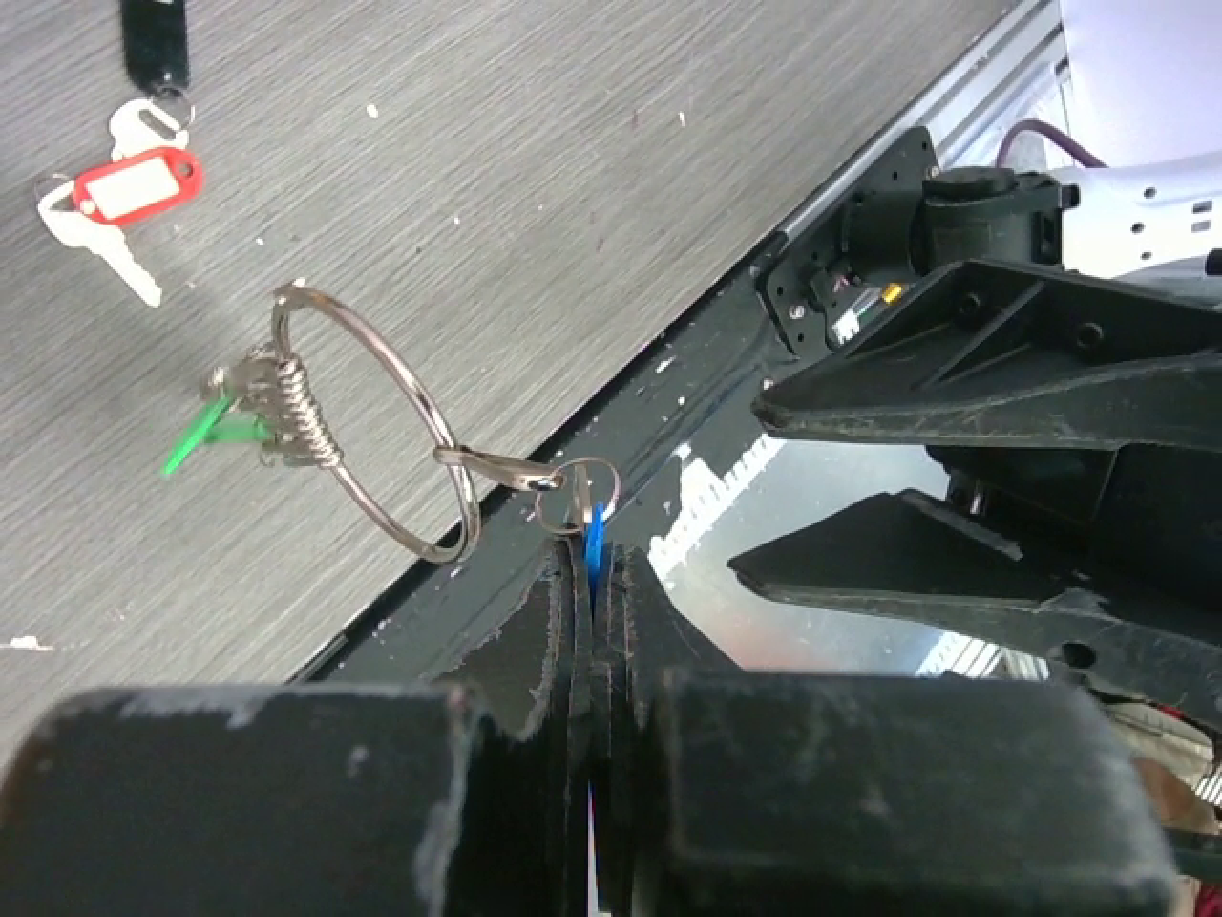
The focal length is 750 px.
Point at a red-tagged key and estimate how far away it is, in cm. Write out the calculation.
Pixel: (121, 191)
Opposite edges: (77, 207), (198, 166)
Apparent span = √((198 − 77)² + (207 − 166)²) = 128 px
Actual span ≈ 4.8 cm
Distance from the camera = focal length × actual span / apparent span = 750 × 4.8 / 128 = 28.1 cm
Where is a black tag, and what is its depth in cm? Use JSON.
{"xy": [142, 56], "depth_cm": 28.9}
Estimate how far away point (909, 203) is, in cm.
48.6
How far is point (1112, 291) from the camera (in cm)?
16.6
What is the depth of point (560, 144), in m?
0.402
